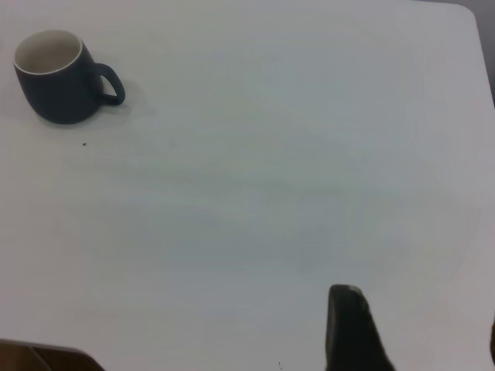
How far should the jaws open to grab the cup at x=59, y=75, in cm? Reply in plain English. The width across the cup at x=59, y=75 works out to 8.8 cm.
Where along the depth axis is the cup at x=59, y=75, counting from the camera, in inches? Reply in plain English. From the viewpoint of this photo, the cup at x=59, y=75 is 21.2 in away.
